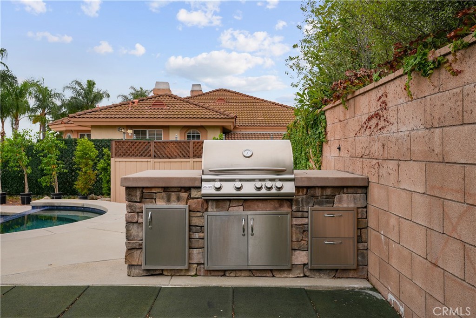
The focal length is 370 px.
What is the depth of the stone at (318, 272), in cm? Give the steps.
Edges: (303, 270), (335, 275)
Real span: about 29.1 cm
Span in the image = sqrt((335 - 303)^2 + (275 - 270)^2) = 32 px
Distance from the camera = focal length * real span / span in the image = 370 * 29.1 / 32 = 336.5 cm
